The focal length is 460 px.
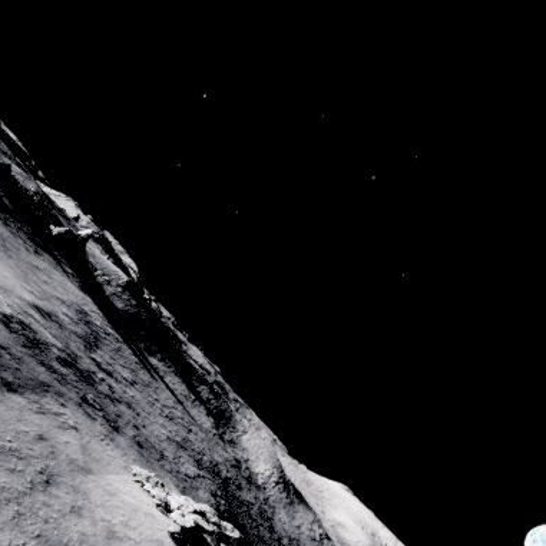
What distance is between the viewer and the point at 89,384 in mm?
22959

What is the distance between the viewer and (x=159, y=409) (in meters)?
39.9

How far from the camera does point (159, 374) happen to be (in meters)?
54.9

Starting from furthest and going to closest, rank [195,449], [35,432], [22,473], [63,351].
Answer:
1. [195,449]
2. [63,351]
3. [35,432]
4. [22,473]

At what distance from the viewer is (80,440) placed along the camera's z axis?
14410mm

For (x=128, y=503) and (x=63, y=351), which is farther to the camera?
(x=63, y=351)

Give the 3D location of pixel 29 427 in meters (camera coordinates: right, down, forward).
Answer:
(-6.89, 4.37, 11.62)

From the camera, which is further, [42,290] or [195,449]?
[195,449]

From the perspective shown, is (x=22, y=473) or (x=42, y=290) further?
(x=42, y=290)

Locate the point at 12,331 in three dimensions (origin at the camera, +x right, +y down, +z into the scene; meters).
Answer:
(-10.44, 2.35, 16.79)

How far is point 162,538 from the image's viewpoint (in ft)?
42.2

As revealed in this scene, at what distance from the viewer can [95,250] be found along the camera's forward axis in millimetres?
73073

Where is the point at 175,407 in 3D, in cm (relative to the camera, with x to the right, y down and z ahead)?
(-1073, 1477, 4735)

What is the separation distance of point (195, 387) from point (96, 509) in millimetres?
58116

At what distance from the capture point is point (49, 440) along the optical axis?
39.6ft

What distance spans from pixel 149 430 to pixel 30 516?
23114 mm

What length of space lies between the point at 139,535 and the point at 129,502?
1.44m

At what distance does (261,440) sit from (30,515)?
68.9 meters

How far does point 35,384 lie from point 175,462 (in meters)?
19.0

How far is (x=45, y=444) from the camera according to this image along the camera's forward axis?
38.0ft

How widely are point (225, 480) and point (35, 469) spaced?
37.0 m

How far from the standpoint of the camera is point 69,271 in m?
50.4

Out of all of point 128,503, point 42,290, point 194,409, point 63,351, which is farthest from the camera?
point 194,409
